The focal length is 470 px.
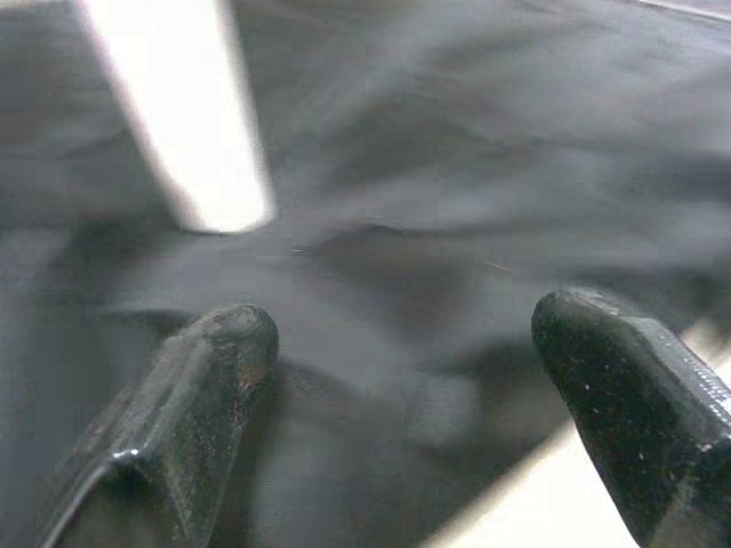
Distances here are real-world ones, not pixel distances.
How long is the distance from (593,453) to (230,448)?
0.207 ft

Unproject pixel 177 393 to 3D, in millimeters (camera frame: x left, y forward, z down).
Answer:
(26, 65, 17)

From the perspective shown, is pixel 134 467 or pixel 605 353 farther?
pixel 605 353

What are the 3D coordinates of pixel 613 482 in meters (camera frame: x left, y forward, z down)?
(-0.040, 0.075, 0.034)

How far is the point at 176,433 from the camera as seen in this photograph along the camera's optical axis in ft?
0.203

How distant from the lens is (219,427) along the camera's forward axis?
0.246ft

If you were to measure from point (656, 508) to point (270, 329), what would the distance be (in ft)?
0.243

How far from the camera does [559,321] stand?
0.092 m

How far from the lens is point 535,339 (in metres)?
0.104

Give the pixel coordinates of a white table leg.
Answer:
(178,114)

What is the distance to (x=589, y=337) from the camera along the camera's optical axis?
0.271ft

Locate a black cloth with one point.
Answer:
(457, 194)

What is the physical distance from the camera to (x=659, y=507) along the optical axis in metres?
0.065

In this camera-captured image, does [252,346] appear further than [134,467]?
Yes

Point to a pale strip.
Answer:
(538,501)

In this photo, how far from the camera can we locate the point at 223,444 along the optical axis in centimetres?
7.7

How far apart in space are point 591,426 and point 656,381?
0.067 ft

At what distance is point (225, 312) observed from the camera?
0.091 meters

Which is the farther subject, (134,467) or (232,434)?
(232,434)
